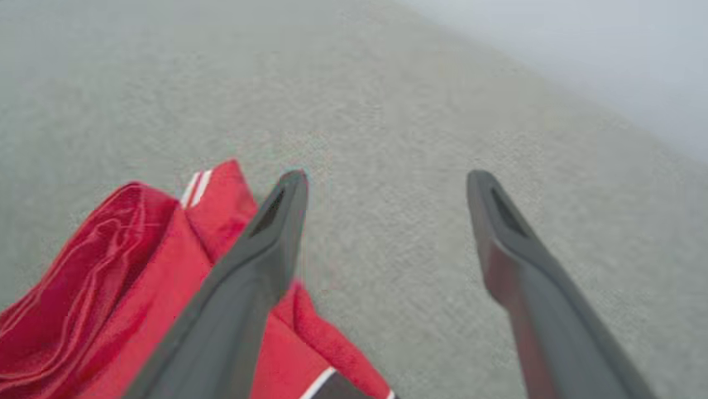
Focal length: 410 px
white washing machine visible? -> No.
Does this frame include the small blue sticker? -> No.
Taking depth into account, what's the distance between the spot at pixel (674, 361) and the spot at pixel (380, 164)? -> Around 190 millimeters.
